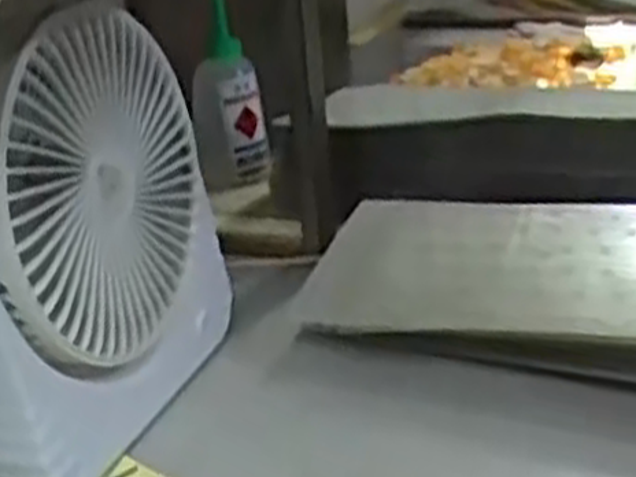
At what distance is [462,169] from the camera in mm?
754

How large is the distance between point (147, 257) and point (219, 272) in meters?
0.085

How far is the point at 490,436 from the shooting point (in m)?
0.510

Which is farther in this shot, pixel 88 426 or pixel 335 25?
pixel 335 25

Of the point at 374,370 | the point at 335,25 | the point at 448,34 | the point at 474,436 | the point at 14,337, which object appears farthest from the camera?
the point at 448,34

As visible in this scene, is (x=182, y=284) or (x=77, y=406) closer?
(x=77, y=406)

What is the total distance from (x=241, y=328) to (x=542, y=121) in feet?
0.807

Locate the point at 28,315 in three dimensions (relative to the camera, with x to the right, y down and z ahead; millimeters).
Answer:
(-121, 32, 449)

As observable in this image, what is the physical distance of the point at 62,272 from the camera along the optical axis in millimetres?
464

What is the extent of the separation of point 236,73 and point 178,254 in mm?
347

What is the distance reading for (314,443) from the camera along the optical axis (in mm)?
519

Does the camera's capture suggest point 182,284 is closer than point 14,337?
No

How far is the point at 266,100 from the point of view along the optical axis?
86.1cm

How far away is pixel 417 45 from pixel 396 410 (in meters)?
1.002

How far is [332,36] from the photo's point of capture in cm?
128.2

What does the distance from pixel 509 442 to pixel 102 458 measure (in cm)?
18.6

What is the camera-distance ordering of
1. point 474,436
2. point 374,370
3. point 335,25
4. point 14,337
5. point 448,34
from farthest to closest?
point 448,34
point 335,25
point 374,370
point 474,436
point 14,337

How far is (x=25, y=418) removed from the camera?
453 millimetres

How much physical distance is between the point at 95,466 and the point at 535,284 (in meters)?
0.231

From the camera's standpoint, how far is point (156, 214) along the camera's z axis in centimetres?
53.6

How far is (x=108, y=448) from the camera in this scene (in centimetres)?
49.8

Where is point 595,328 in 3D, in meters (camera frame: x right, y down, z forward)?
(0.126, 0.041, 0.507)

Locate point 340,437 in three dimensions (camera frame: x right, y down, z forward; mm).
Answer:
(11, 96, 523)
